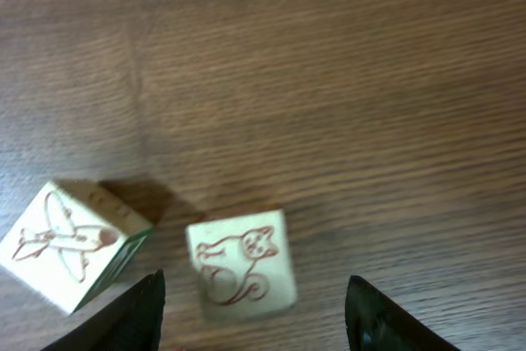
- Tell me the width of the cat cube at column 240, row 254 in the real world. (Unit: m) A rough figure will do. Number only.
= 0.03
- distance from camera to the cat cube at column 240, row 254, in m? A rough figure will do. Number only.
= 0.10
